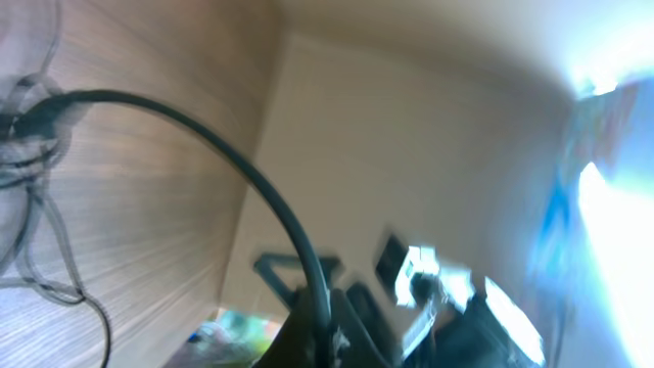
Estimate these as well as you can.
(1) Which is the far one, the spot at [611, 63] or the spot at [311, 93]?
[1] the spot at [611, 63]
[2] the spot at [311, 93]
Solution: 2
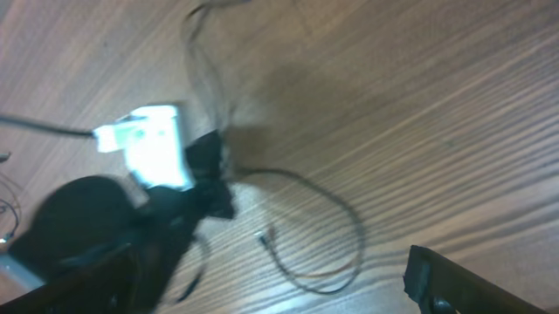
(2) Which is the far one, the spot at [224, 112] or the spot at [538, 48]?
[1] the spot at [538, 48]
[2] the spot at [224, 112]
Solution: 2
